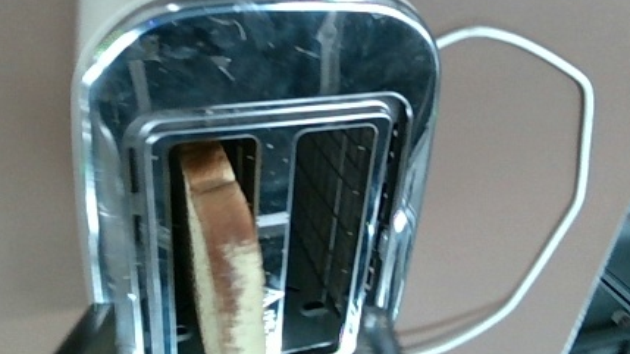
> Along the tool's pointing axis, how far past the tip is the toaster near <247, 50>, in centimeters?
~5.1 cm
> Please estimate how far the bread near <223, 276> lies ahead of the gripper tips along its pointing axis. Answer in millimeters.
~48 mm
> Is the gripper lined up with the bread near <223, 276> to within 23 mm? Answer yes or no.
yes
